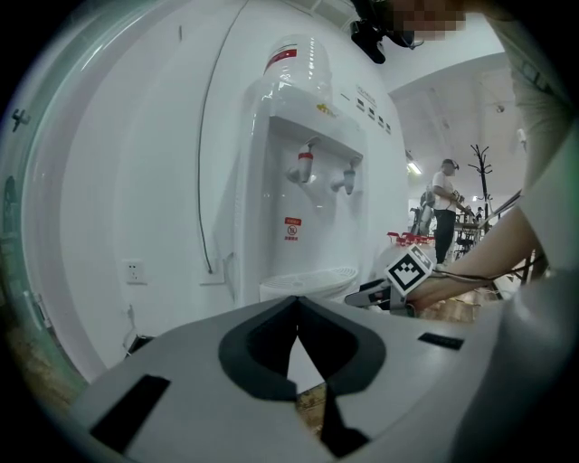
the depth at point (x=185, y=143)? Roughly is fine. Say it as you would aloud. thirty-three centimetres
I want to know how far point (x=179, y=184) is from the camera. Roughly is fine. Say it as you would aloud. thirty-five centimetres
Point (x=406, y=228) or point (x=284, y=231): which one is nearer the camera? point (x=284, y=231)
